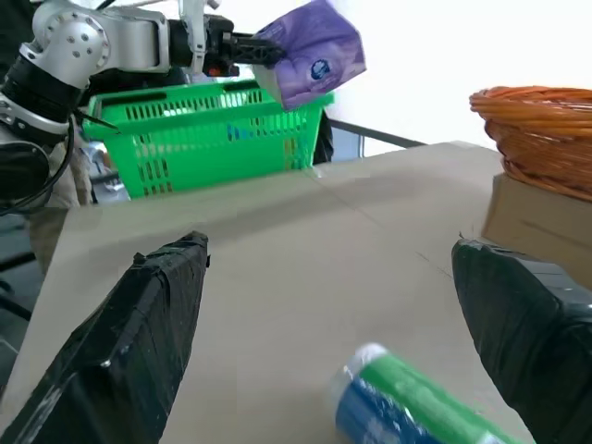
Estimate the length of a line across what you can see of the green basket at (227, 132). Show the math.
Physical span ≈ 35.3 cm
Endpoints: (107, 147), (319, 122)
Apparent span = √((319 − 107)² + (147 − 122)²) = 213 px
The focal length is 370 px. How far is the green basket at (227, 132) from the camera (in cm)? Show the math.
Depth = focal length × physical span / apparent span = 370 × 35.3 / 213 = 61.3 cm
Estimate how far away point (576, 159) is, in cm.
29.0
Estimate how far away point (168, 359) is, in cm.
7.1
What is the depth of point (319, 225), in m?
0.475
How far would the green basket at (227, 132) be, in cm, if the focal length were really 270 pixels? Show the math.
Depth = focal length × physical span / apparent span = 270 × 35.3 / 213 = 44.7 cm
